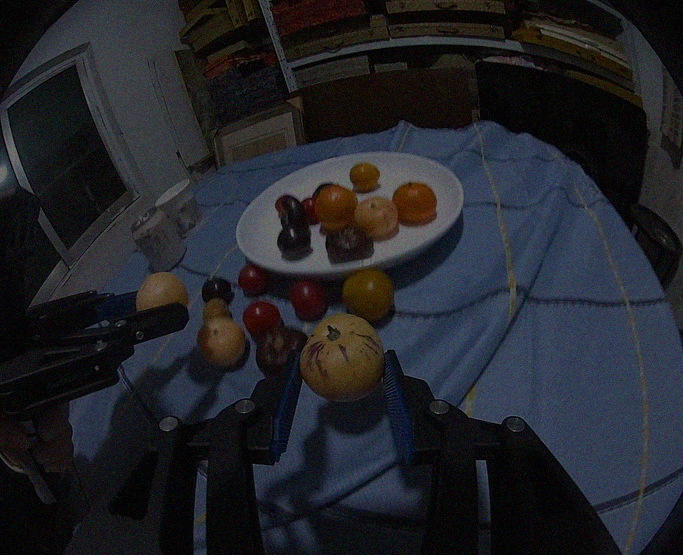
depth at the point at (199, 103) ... 115 centimetres.
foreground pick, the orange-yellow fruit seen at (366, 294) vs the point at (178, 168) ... The orange-yellow fruit seen at (366, 294).
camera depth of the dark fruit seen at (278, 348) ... 18 centimetres.
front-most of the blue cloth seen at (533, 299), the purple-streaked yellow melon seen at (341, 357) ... The purple-streaked yellow melon.
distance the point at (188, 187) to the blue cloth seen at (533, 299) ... 49 centimetres.
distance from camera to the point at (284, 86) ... 109 centimetres.
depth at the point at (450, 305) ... 19 centimetres.
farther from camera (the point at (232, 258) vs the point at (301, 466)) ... The point at (232, 258).
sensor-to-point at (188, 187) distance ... 36 centimetres.
